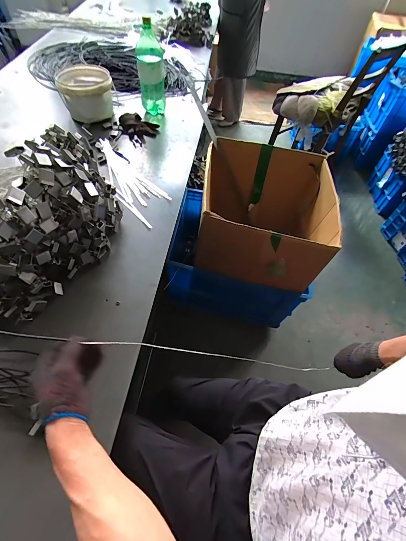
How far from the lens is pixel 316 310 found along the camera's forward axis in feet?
5.535

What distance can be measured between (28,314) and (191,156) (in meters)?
0.825

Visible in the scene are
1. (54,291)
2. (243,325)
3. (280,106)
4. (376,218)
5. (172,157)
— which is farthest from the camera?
(376,218)

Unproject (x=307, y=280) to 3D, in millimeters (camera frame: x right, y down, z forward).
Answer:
(399, 37, 1059)

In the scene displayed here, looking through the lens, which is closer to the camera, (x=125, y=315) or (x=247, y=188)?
(x=125, y=315)

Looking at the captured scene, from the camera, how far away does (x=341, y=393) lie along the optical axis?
461 millimetres

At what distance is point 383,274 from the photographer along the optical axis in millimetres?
1957

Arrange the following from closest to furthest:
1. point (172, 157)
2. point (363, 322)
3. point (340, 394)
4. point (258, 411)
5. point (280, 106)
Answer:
1. point (340, 394)
2. point (258, 411)
3. point (172, 157)
4. point (363, 322)
5. point (280, 106)

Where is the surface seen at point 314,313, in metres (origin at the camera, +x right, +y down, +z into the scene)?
(0.669, 0.257, 1.672)

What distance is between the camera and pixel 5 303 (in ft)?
2.078

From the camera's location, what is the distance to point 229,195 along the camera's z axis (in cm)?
137.6

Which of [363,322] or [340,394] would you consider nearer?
[340,394]

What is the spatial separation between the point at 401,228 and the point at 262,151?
55.44 inches

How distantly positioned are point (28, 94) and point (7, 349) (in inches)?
54.35

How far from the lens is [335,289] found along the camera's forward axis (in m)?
1.811

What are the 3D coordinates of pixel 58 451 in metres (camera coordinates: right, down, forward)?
(-0.187, 0.234, 0.359)

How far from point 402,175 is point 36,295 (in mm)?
2409

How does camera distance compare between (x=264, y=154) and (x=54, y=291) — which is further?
(x=264, y=154)

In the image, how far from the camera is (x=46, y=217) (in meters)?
0.617

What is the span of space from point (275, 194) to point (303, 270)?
1.586 ft

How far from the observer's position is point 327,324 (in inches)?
65.19

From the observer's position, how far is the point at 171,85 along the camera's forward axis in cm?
149.8

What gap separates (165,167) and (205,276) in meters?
0.477
